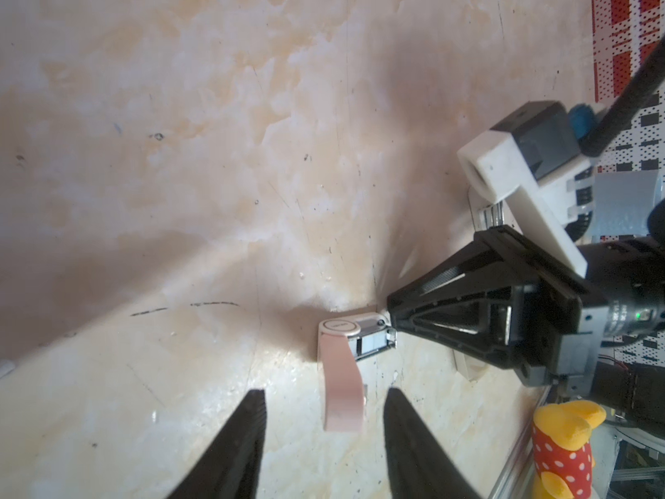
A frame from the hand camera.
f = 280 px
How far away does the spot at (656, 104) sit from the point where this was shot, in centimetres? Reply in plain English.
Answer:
The spot at (656, 104) lies at roughly 52.0 centimetres from the camera.
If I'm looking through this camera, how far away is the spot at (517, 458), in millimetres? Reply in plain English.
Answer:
The estimated depth of the spot at (517, 458) from the camera is 395 millimetres.
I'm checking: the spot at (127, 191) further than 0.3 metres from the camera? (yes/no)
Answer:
No
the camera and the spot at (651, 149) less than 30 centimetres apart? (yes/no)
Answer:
No
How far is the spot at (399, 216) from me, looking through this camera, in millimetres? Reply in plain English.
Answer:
The range from the camera to the spot at (399, 216) is 223 millimetres.
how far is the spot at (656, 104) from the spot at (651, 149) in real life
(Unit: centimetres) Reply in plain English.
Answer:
Taking depth into account, the spot at (651, 149) and the spot at (656, 104) are 7.6 centimetres apart.
